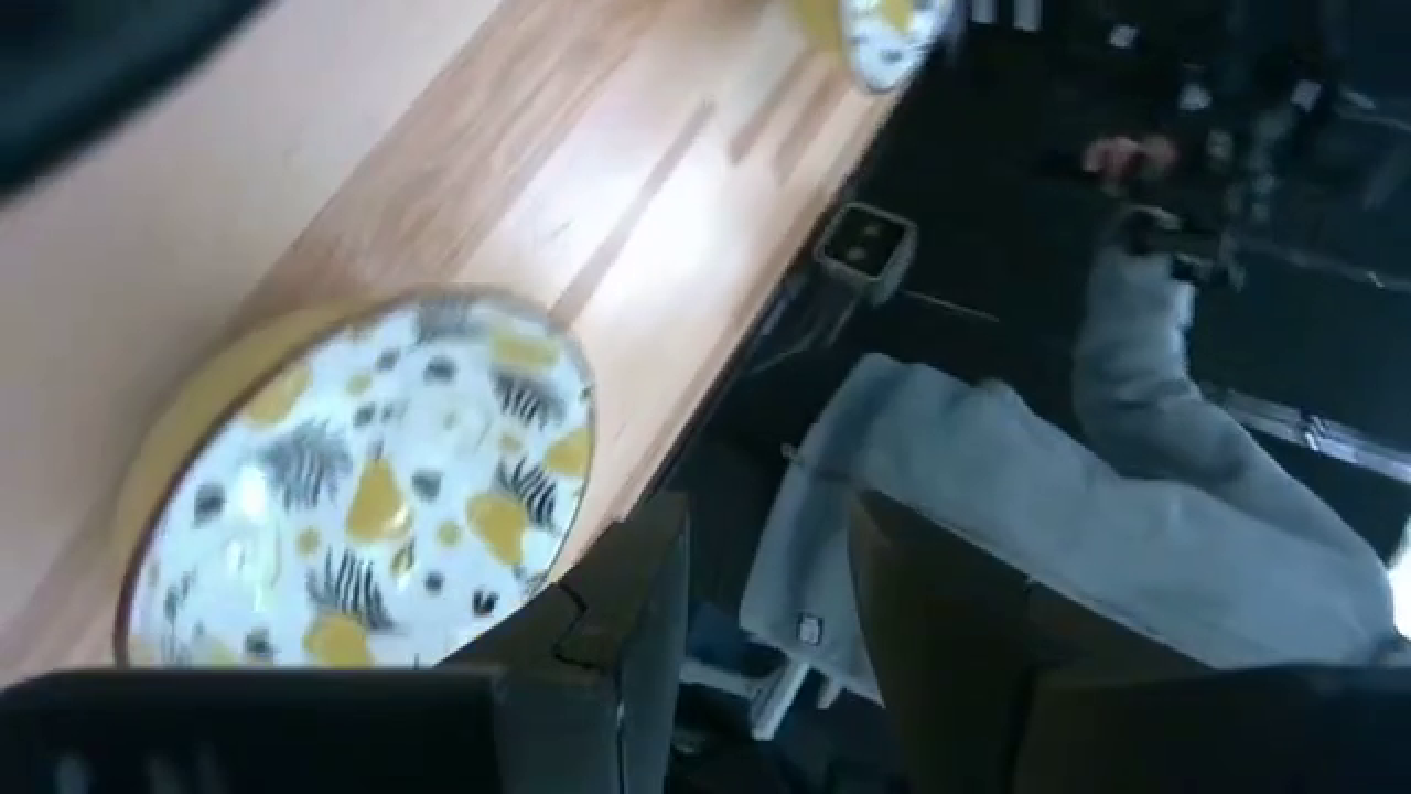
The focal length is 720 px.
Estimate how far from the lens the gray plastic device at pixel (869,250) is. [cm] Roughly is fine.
around 42 cm
